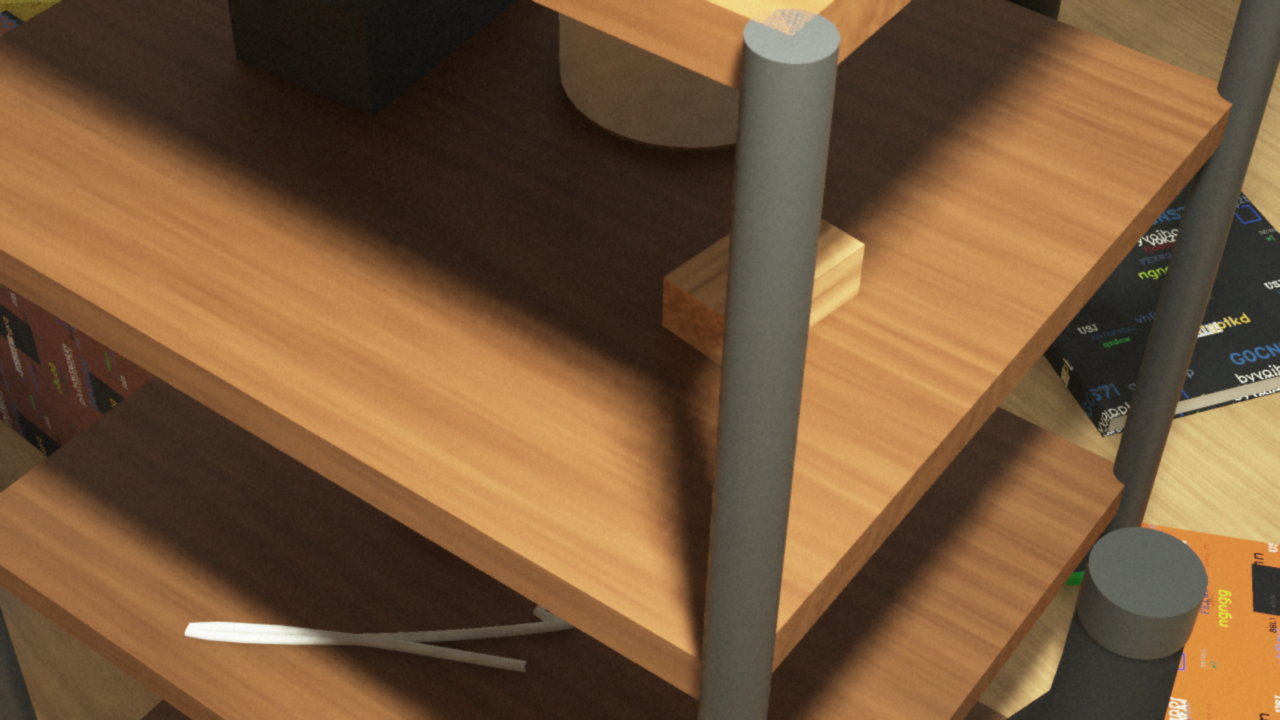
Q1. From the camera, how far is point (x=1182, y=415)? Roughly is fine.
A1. 38 in

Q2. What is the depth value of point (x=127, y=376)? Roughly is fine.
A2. 32 in

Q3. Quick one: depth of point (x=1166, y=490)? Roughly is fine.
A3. 36 in

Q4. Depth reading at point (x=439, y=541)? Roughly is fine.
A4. 18 in

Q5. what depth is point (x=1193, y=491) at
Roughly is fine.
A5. 36 in

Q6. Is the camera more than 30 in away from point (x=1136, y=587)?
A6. no

